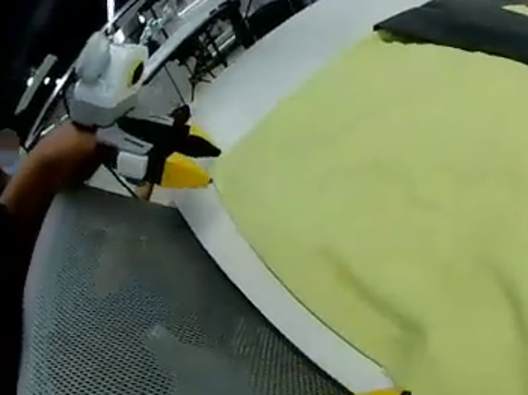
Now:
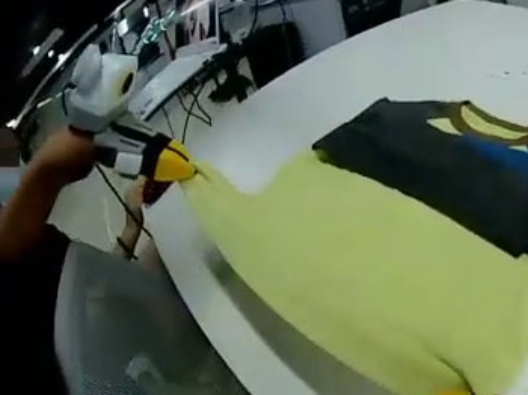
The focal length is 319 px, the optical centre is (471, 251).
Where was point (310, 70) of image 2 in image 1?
[327, 2]
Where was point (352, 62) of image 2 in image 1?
out of view
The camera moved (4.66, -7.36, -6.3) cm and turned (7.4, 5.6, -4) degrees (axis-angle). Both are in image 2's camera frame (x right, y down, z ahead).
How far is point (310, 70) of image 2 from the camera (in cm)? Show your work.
In image 1: (327, 2)
Lens distortion: too large to triangulate
Depth by eye ~ 54.9 cm
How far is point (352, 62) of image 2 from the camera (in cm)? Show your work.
In image 1: out of view, so can't triangulate
Depth by eye ~ 55.3 cm
